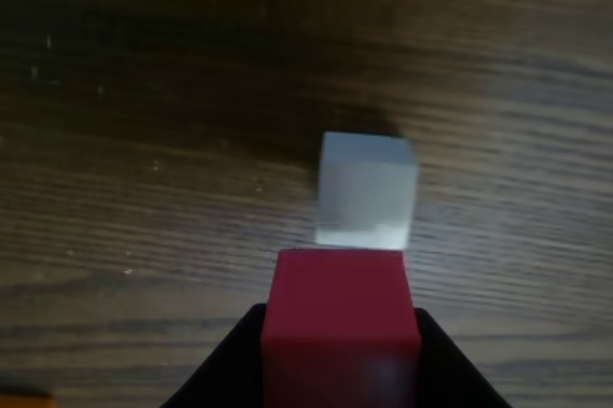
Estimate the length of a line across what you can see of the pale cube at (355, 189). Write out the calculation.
Actual size ≈ 2.6 cm
Opposite edges: (319, 187), (415, 194)
Size in pixels = √((415 − 319)² + (194 − 187)²) = 96 px
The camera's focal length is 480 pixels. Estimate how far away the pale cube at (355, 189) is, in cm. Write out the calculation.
Depth = focal length × actual size / size in pixels = 480 × 2.6 / 96 = 13.0 cm
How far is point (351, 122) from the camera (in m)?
0.151
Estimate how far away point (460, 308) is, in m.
0.172
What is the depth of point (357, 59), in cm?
14.4
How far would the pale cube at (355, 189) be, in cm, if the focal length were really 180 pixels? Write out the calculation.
Depth = focal length × actual size / size in pixels = 180 × 2.6 / 96 = 4.9 cm
